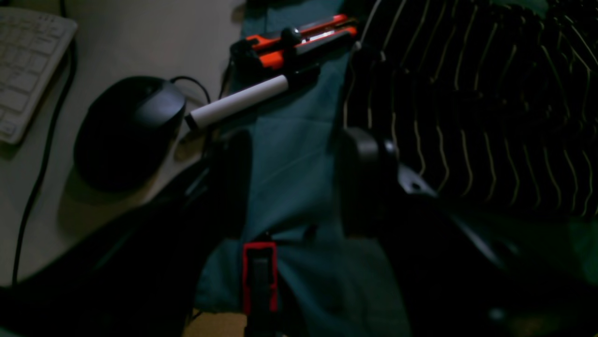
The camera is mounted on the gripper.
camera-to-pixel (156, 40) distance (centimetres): 26.9
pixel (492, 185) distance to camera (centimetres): 26.3
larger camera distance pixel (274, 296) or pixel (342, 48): pixel (342, 48)
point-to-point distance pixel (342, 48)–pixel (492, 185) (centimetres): 22.1
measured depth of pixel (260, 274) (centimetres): 21.0
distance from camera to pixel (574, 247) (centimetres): 27.9
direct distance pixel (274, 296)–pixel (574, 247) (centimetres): 33.7
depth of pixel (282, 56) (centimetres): 26.0
